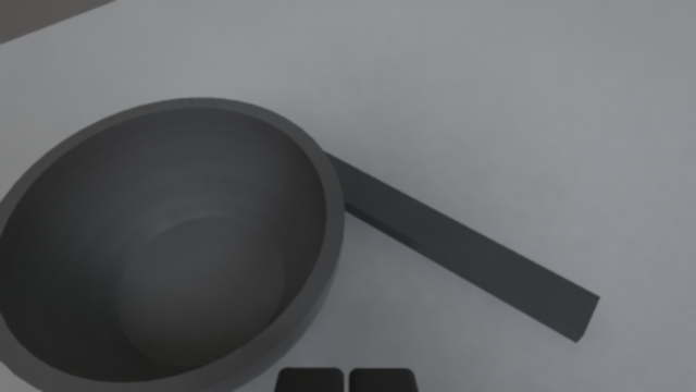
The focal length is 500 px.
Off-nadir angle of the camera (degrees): 37°
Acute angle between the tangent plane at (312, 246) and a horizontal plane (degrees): 64°
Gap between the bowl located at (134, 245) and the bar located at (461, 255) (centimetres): 2 cm
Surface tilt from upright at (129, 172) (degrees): 22°
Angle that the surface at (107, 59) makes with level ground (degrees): 0°
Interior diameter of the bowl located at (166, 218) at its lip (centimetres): 8 cm
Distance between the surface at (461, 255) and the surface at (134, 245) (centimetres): 10 cm
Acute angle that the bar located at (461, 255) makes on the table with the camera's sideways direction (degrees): 35°
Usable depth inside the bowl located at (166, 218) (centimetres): 3 cm
